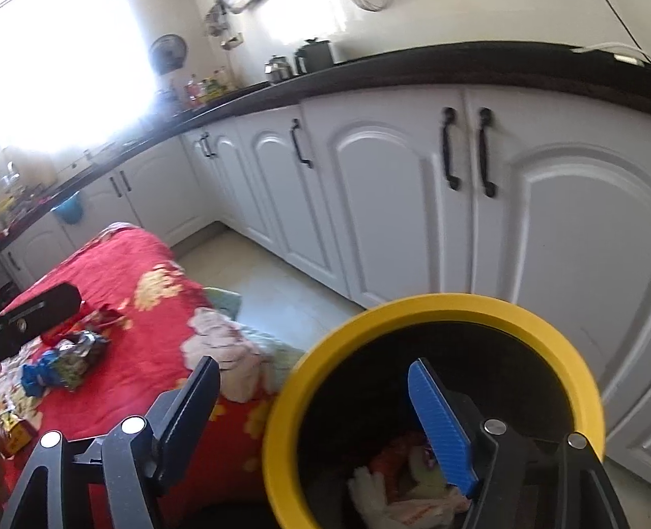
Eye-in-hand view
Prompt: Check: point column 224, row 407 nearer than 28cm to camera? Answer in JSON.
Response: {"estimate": true}

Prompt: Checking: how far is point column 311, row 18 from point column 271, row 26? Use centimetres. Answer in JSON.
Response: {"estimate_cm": 34.0}

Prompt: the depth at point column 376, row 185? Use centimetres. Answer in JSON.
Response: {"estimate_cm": 59.2}

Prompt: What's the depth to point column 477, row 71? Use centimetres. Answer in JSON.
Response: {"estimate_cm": 29.7}

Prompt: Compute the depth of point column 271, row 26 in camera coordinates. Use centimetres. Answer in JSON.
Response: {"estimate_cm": 127.7}

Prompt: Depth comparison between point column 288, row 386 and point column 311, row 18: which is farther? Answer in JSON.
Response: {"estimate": "point column 311, row 18"}

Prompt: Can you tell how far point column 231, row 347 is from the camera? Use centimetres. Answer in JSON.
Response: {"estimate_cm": 24.7}

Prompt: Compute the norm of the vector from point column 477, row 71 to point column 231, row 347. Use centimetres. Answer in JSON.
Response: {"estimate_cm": 41.1}

